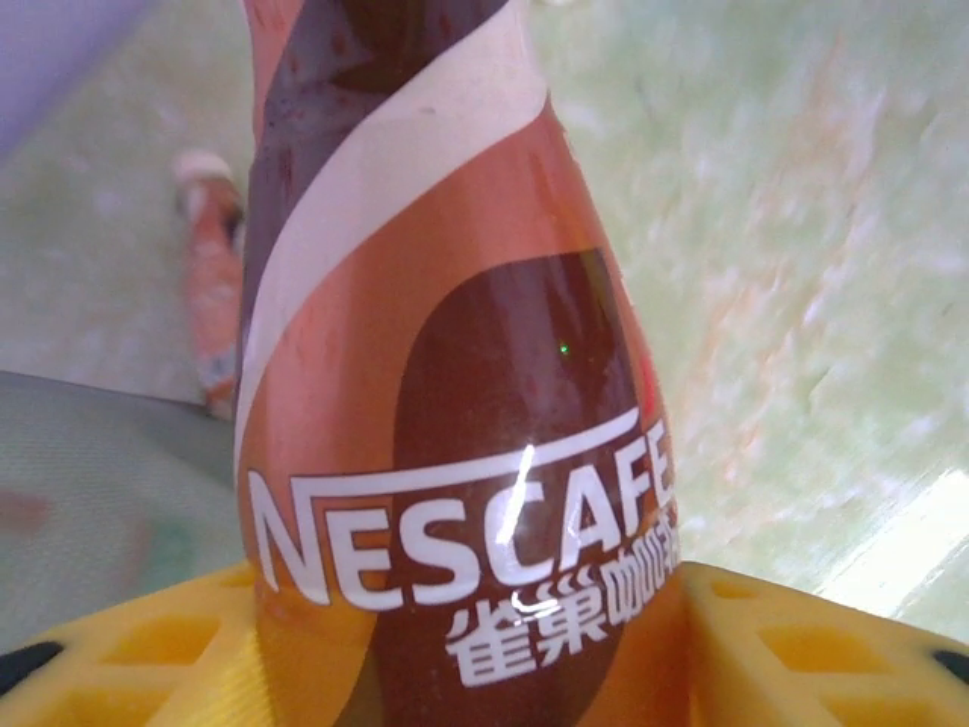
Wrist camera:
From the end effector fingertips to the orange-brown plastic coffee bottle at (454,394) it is 4.4 cm.
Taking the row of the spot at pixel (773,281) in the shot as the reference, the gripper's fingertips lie below it.
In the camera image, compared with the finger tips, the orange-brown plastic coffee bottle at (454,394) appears higher.
